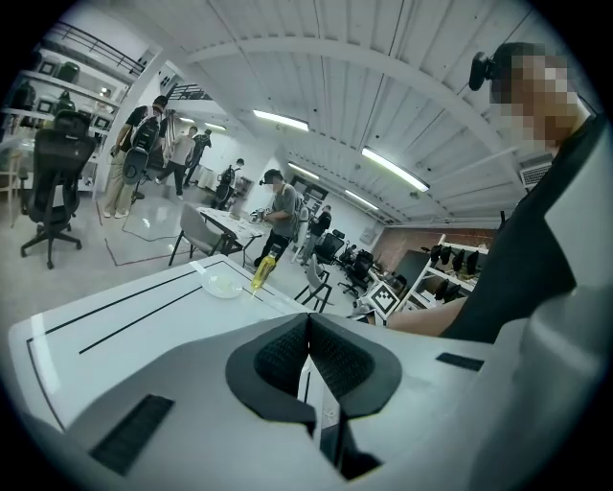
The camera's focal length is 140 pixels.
Is a white plate in the frame?
=> yes
